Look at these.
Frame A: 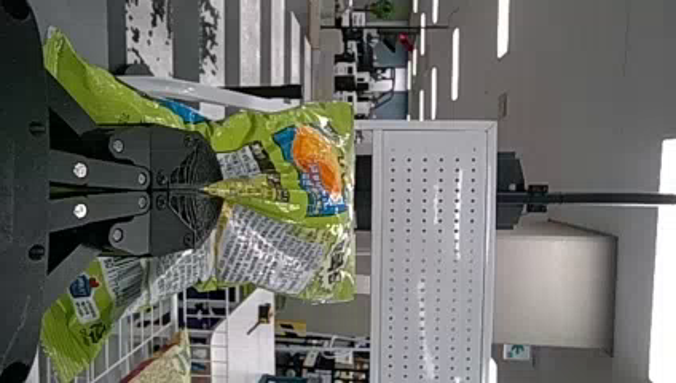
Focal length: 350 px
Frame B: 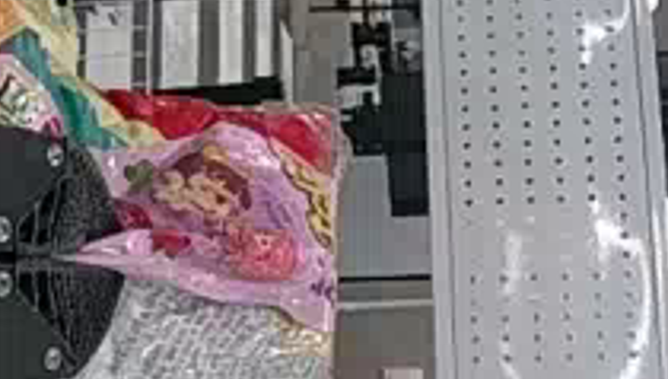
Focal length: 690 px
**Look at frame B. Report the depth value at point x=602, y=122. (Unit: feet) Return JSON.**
{"result_ft": 1.9}

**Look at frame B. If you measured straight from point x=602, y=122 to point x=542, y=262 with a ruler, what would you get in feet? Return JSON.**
{"result_ft": 0.4}

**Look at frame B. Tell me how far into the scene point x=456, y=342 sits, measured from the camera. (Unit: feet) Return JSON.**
{"result_ft": 1.8}

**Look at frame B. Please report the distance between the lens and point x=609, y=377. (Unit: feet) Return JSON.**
{"result_ft": 1.7}

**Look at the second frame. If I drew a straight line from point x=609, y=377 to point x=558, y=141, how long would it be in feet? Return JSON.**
{"result_ft": 0.6}

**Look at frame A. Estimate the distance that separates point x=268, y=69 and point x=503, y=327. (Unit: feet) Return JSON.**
{"result_ft": 11.4}

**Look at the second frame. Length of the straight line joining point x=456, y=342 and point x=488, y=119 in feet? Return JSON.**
{"result_ft": 0.6}

